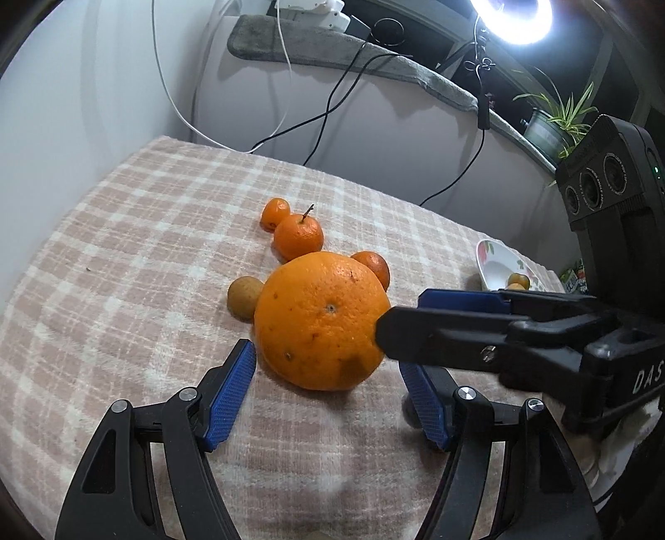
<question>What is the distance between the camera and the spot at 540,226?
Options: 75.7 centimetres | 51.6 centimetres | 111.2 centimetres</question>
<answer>51.6 centimetres</answer>
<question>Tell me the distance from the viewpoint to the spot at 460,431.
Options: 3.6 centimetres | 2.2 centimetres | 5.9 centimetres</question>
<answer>5.9 centimetres</answer>
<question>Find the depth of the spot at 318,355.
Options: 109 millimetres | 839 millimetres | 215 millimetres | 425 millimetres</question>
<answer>109 millimetres</answer>
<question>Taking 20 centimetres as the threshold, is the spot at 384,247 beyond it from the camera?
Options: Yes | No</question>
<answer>Yes</answer>
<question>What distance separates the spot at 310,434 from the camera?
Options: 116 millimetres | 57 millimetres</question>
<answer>116 millimetres</answer>
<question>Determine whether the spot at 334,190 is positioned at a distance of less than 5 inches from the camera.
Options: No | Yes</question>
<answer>No</answer>
